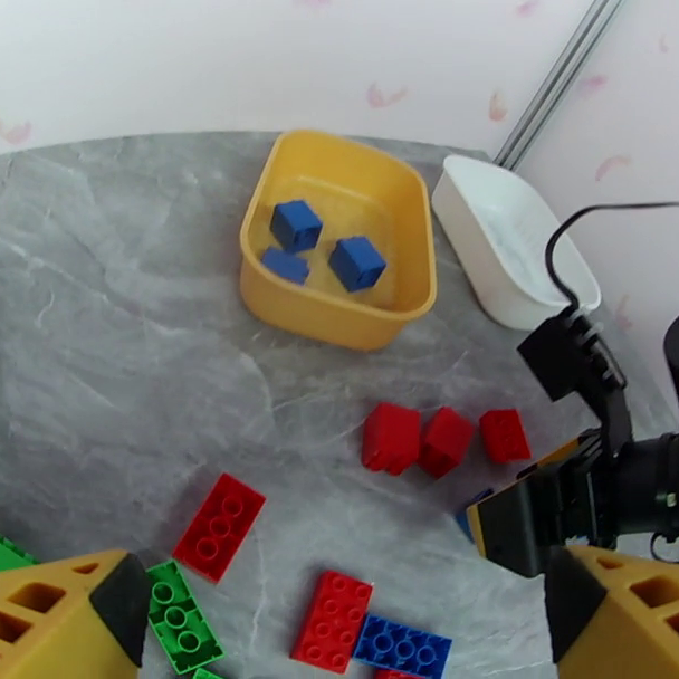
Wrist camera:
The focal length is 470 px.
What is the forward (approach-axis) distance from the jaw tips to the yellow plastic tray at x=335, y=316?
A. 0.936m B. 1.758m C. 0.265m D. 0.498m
C. 0.265m
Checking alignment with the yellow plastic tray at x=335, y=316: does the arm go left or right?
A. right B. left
B. left
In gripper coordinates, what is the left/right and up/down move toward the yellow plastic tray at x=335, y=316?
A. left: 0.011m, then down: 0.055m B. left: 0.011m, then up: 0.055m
A. left: 0.011m, then down: 0.055m
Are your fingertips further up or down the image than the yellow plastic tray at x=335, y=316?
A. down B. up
A. down
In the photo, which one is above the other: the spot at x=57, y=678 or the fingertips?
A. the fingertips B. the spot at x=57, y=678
A. the fingertips
